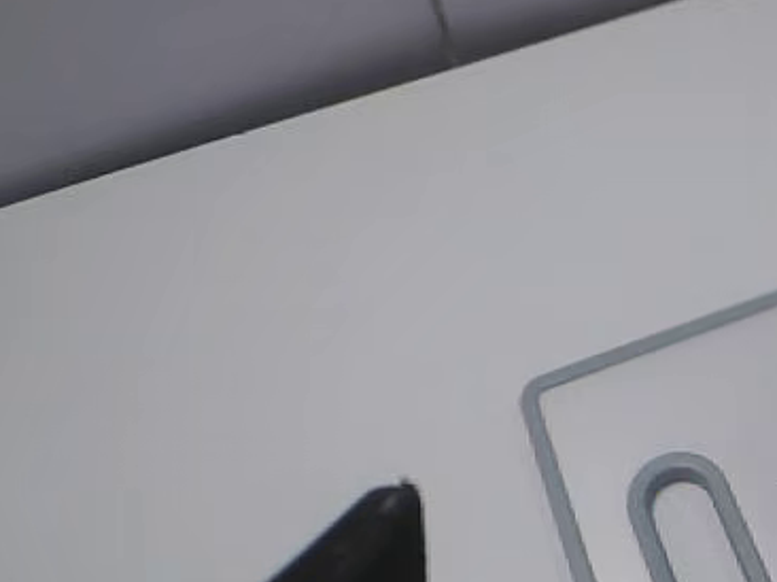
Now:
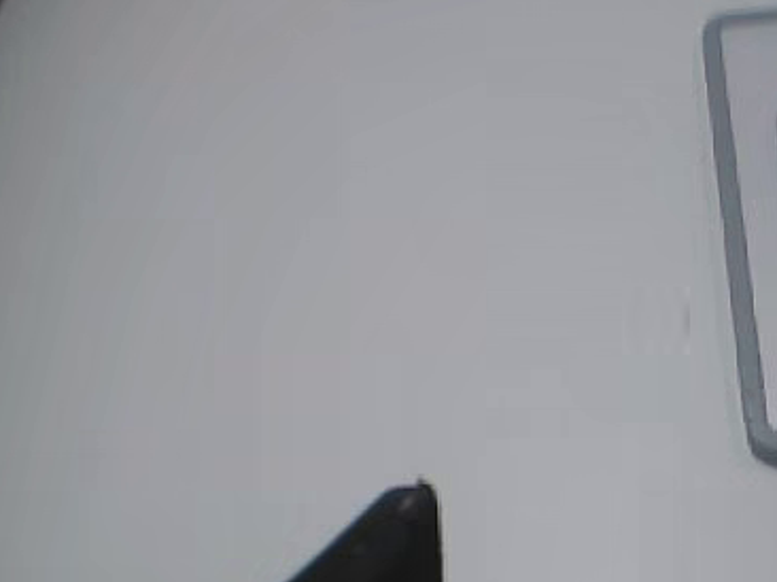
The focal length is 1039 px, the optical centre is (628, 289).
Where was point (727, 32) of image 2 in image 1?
[545, 396]
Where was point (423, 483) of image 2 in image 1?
on the gripper
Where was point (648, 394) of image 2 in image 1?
out of view
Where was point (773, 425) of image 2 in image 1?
out of view
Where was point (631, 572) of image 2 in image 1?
out of view
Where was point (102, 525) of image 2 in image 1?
out of view
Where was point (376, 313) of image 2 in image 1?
out of view
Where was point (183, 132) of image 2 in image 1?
out of view
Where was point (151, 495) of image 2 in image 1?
out of view
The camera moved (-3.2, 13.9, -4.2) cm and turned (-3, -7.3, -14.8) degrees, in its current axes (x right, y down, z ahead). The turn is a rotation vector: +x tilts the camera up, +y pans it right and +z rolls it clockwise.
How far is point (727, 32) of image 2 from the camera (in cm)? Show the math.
In image 1: (545, 396)
Lens distortion: small
Without the rotation = (545, 396) rotated by (3, 7.3, 14.8) degrees = (659, 334)
Disparity in y = 334 - 32 = 302 px
Pixels from centre = 334 - 289 = 45 px
Depth = (focal length * move down - pixels from centre * move ahead) / disparity = (1039 * 13.9 - 45 * (-4.2)) / 302 = (14442.1 - (-189)) / 302 = 14631.1 / 302 = 48.4 cm
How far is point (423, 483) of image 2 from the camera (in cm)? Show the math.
In image 1: it moves with the camera, so can't triangulate
Estimated depth: about 37.5 cm
